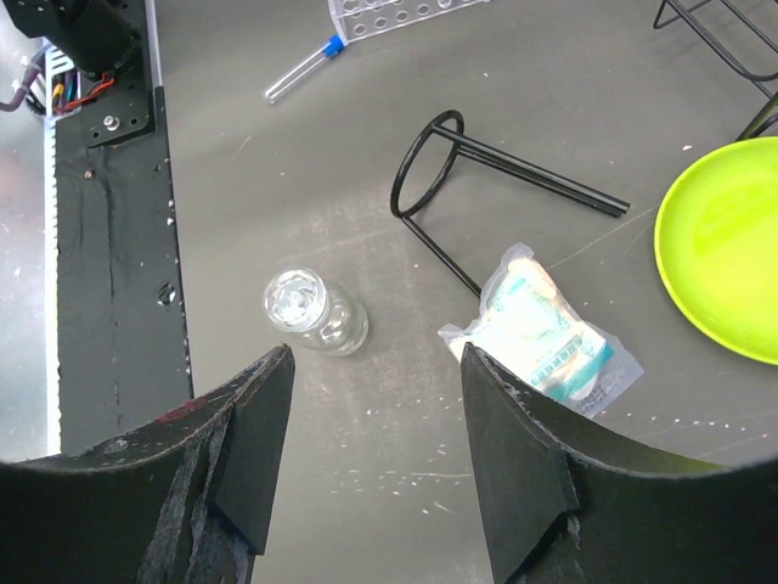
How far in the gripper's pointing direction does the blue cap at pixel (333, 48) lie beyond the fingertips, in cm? 35 cm
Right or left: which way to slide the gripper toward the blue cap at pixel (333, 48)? left
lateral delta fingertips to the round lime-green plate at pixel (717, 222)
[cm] right: 22 cm
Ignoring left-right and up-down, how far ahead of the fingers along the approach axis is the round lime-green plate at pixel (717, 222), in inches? 6 in
